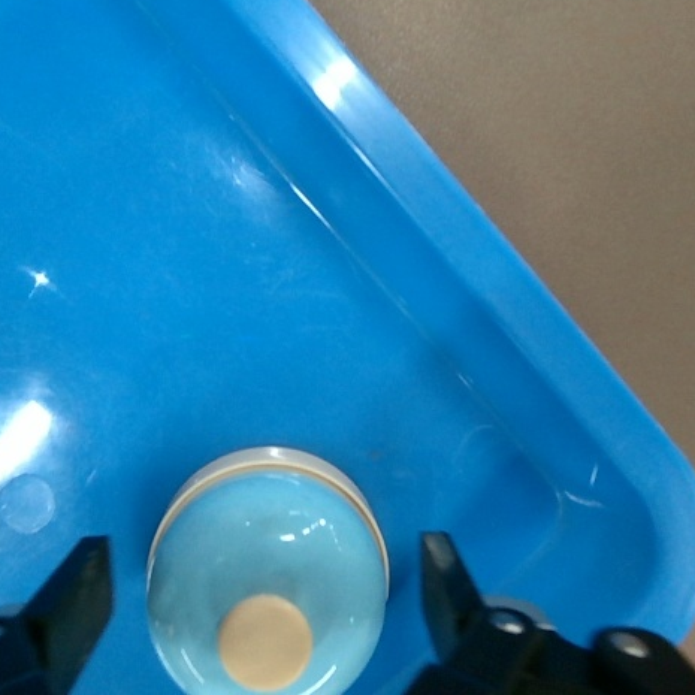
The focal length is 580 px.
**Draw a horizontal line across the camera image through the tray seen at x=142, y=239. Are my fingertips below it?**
Yes.

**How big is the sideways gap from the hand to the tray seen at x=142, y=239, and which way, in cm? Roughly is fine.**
Estimate: 3 cm left.

